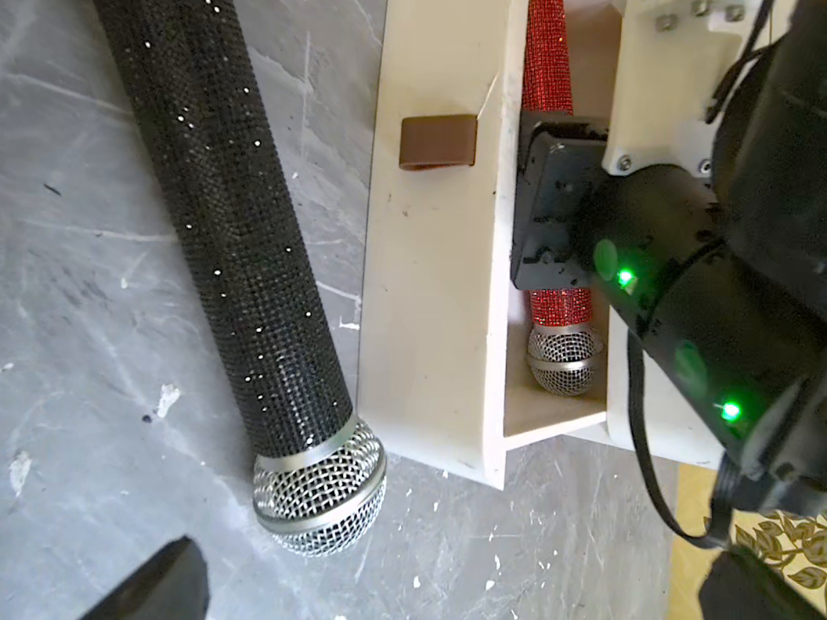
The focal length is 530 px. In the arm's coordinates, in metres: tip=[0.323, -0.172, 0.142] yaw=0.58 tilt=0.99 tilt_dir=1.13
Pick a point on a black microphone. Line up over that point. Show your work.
Black microphone: pixel (196, 145)
Going straight down, the gripper lands at: (130, 432)
Offset right in the image ≈ 0.009 m
Offset up in the image ≈ 0.089 m
Image right, in the arm's axes = (cos(yaw), sin(yaw)) = (cos(0.58), sin(0.58)) = (0.836, 0.548)
Image up, in the arm's axes = (-sin(yaw), cos(yaw)) = (-0.548, 0.836)
Move = offset right × image right + offset up × image up = 0.009 × (0.836, 0.548) + 0.089 × (-0.548, 0.836) = (-0.041, 0.079) m
Goal = tip + move = (0.323, -0.172) + (-0.041, 0.079) = (0.282, -0.093) m
Length of the move = √((-0.041)² + 0.079²) = 0.089 m
Lined up before moving (within 0.02 m)? 0.089 ≥ 0.02, so no
